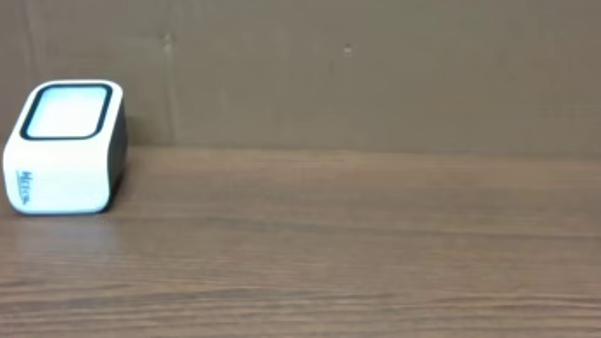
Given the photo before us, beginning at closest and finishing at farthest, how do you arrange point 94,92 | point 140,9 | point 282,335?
point 282,335 < point 94,92 < point 140,9

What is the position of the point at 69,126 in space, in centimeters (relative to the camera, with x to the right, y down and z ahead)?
(-20.8, -3.8, 51.0)

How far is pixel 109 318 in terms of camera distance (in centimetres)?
38.0

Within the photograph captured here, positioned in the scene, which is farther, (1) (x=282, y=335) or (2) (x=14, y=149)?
(2) (x=14, y=149)

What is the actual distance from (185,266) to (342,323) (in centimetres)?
13.4

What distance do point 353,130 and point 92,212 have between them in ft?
0.95

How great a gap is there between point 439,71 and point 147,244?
1.146 feet

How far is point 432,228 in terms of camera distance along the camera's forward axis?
48.7cm

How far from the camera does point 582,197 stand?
1.784 ft

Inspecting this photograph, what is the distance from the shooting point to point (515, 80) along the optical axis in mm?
599

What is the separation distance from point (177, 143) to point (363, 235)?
0.28 metres

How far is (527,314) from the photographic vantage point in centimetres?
38.5

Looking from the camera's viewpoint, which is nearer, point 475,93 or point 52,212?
point 52,212

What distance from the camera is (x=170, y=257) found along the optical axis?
44.7 cm

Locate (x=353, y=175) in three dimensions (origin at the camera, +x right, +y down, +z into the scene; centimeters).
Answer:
(5.5, 0.6, 58.5)

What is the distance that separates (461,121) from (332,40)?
0.559 ft

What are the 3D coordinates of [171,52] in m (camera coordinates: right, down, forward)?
(-0.139, -0.126, 0.609)

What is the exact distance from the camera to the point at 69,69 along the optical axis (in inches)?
24.55

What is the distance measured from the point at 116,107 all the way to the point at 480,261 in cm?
35.6

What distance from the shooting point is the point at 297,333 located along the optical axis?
0.37 metres

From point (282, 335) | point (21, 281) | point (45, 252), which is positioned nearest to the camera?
point (282, 335)

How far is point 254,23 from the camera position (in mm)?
591

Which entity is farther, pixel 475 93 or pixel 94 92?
pixel 475 93
